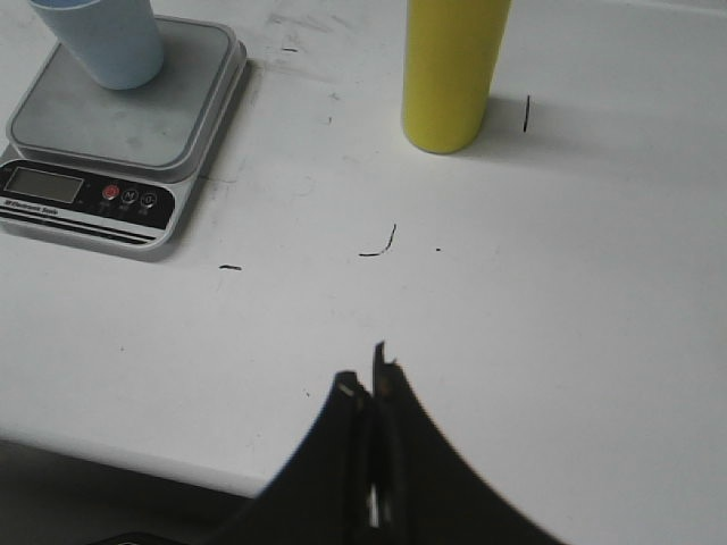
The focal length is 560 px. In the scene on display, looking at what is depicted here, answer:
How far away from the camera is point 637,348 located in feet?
1.192

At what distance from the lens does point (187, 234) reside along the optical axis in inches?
16.22

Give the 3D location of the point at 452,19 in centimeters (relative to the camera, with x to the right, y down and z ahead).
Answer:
(4.9, -12.6, 29.7)

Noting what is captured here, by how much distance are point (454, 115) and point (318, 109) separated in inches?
4.95

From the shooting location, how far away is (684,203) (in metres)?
0.412

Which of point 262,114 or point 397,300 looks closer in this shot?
point 397,300

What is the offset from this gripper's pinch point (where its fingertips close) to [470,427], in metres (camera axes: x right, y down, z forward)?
(0.065, 0.071, 0.227)

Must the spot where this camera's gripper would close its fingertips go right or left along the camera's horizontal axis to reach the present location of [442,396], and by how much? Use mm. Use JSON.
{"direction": "right", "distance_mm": 49}

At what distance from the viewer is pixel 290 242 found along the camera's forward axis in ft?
1.335

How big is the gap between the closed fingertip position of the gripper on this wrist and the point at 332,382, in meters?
0.247

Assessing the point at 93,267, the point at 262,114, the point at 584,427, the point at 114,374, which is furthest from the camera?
the point at 262,114

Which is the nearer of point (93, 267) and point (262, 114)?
point (93, 267)

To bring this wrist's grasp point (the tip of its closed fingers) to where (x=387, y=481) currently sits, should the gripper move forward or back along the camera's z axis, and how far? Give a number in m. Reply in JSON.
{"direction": "back", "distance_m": 0.036}

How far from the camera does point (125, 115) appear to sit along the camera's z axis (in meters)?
0.417

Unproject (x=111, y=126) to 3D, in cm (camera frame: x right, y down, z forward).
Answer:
(-18.2, -9.7, 41.3)

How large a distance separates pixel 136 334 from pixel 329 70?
10.48 inches

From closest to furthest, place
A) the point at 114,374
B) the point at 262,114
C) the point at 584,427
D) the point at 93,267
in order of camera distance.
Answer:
the point at 584,427 → the point at 114,374 → the point at 93,267 → the point at 262,114

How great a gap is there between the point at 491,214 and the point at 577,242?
0.063 m

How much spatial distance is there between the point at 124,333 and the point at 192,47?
229mm

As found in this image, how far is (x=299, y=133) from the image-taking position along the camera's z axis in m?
0.451

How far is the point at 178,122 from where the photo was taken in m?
0.413

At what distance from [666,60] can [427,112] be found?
234 millimetres

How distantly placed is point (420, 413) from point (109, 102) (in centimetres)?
41.0

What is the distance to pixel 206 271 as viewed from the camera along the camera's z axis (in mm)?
398

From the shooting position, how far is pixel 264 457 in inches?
13.38

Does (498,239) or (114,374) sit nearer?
(114,374)

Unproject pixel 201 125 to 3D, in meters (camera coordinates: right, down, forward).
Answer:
(-0.116, -0.098, 0.412)
